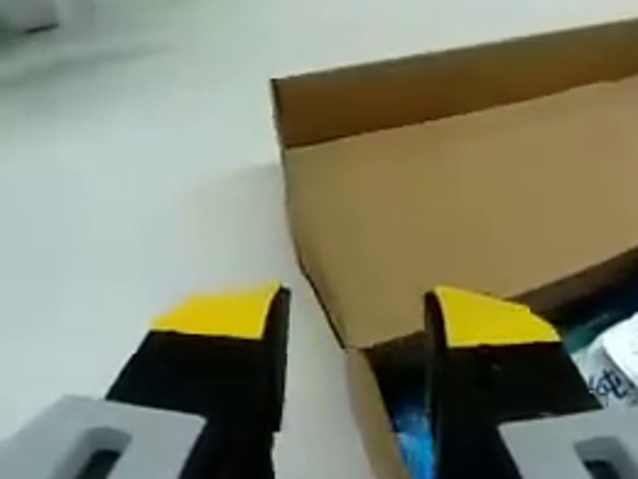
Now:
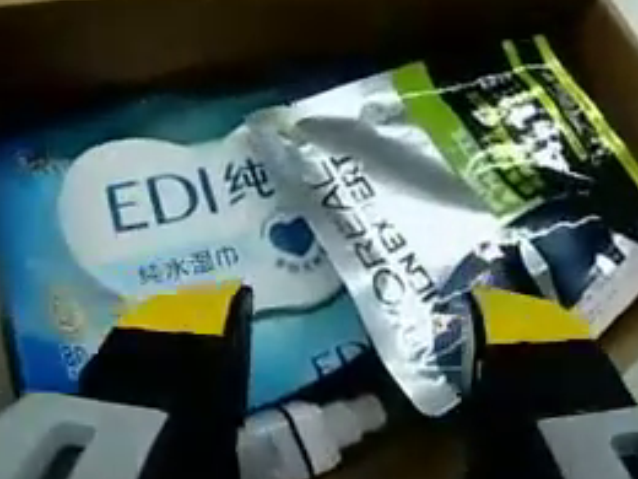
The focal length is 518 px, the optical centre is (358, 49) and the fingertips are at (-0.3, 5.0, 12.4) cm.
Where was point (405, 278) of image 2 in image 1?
out of view
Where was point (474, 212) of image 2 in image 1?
out of view
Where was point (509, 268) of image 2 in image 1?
out of view
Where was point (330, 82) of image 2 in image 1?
out of view
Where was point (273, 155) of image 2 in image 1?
[628, 365]
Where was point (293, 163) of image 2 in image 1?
out of view
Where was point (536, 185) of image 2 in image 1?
out of view
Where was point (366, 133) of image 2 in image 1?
out of view
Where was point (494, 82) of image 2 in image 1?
out of view
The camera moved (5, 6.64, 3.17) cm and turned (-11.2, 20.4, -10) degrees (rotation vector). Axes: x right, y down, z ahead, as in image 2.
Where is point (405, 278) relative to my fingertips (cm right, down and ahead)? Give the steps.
Same point in image 1: out of view, so can't triangulate
Depth by eye ≈ 14.9 cm
Right of the camera ≈ 1.5 cm
Down from the camera ≈ 7.1 cm
Offset = (right, down, depth) - fingertips = (1.5, 7.1, 14.9) - (-0.3, 5.0, 12.4) = (1.8, 2.1, 2.5) cm
Is that point where the fingertips would close? no
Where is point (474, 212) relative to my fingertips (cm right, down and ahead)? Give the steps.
Same point in image 1: out of view, so can't triangulate
Depth by eye ≈ 17.3 cm
Right of the camera ≈ 4.1 cm
Down from the camera ≈ 5.7 cm
Offset = (right, down, depth) - fingertips = (4.1, 5.7, 17.3) - (-0.3, 5.0, 12.4) = (4.4, 0.7, 4.9) cm
Is that point where the fingertips would close? no
